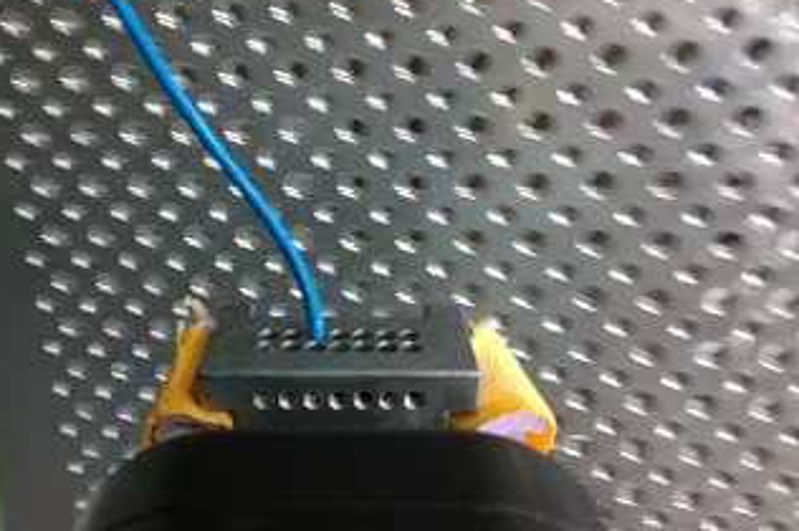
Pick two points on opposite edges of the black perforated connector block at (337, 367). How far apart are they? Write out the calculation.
True size ≈ 4.0 cm
Opposite edges: (201, 367), (476, 367)
Size in the image = 476 - 201 = 275 px
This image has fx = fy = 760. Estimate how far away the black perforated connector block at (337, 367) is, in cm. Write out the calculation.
Distance from the camera = focal length × true size / size in the image = 760 × 4.0 / 275 = 11.1 cm
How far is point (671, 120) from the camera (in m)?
0.23
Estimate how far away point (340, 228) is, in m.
0.27
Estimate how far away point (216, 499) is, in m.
0.08
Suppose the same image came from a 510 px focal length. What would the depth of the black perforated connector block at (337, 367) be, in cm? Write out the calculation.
Distance from the camera = focal length × true size / size in the image = 510 × 4.0 / 275 = 7.4 cm
